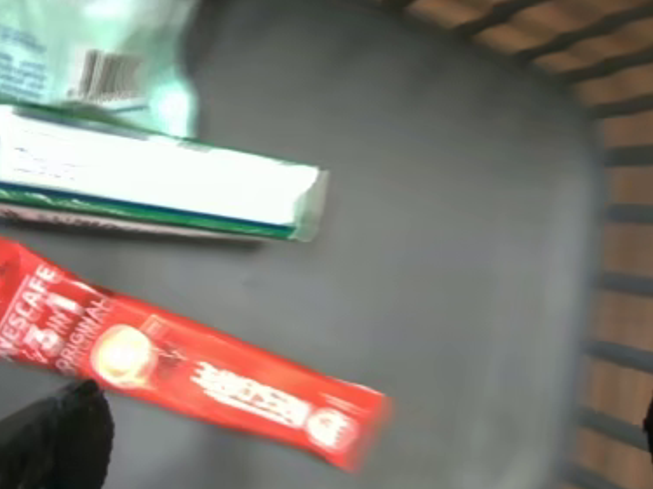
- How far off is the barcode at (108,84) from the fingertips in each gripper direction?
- Left: 0.079 metres, then up: 0.033 metres, then forward: 0.091 metres
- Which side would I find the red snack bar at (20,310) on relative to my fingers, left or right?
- Left
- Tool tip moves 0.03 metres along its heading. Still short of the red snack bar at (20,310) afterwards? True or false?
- True
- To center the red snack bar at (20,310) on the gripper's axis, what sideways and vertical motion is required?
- Left: 0.114 metres, then down: 0.034 metres
